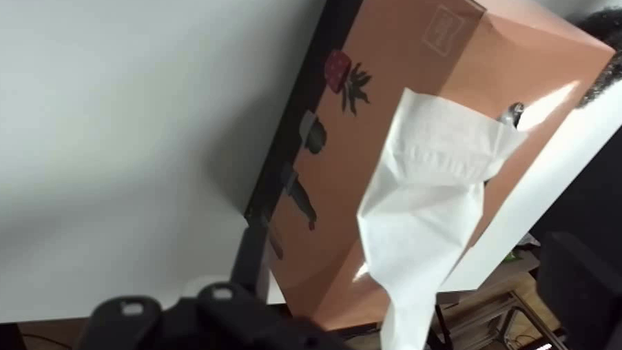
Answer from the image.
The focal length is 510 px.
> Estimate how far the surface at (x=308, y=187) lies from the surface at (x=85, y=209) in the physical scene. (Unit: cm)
15.7cm
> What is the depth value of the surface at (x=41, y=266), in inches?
14.6in
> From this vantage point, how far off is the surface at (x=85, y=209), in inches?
13.9in
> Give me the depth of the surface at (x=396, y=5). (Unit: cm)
28.1cm
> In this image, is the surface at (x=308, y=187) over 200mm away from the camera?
Yes
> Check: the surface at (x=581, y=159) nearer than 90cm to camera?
Yes
